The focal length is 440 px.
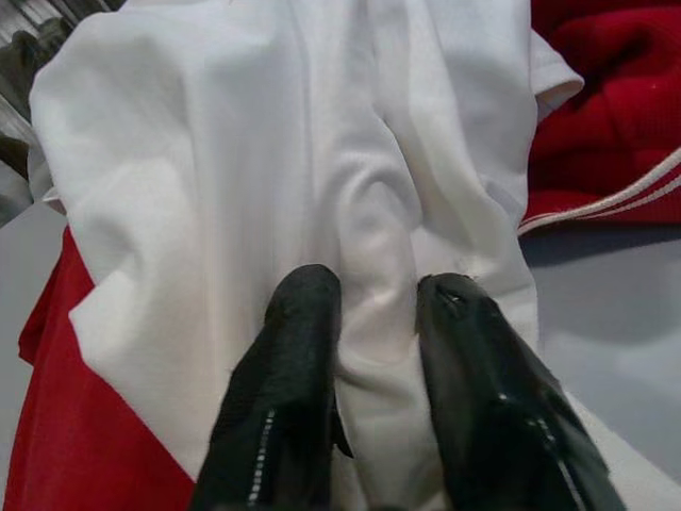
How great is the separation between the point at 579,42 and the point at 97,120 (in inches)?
6.26

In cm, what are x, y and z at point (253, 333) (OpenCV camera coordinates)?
(-1.9, 1.5, 9.1)

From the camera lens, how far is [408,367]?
0.295 feet

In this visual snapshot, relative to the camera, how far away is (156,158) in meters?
0.111

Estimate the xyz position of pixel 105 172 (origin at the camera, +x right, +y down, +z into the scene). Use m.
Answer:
(-0.065, -0.024, 0.118)

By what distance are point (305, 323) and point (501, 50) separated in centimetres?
10.2

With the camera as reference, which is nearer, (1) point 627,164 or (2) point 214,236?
(2) point 214,236

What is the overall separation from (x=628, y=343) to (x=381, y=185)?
3.19 inches

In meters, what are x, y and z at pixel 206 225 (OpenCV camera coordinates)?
(-0.030, -0.007, 0.093)

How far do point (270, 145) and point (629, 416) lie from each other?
110mm

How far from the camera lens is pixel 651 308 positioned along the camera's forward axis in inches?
4.83

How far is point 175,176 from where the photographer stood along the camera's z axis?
0.106m

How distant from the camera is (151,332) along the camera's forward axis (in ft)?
0.287

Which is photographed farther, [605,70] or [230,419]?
[605,70]

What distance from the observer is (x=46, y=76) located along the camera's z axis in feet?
0.456

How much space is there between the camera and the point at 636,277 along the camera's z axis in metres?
0.130

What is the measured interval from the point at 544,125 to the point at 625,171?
0.030 metres

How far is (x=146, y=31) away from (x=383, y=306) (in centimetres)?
9.6

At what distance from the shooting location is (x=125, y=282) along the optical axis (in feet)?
0.316

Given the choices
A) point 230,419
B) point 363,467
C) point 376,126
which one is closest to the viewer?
point 230,419

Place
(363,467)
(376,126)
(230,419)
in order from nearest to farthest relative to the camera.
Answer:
1. (230,419)
2. (363,467)
3. (376,126)

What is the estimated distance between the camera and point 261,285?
9.5 cm

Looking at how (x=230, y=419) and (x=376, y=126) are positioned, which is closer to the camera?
(x=230, y=419)
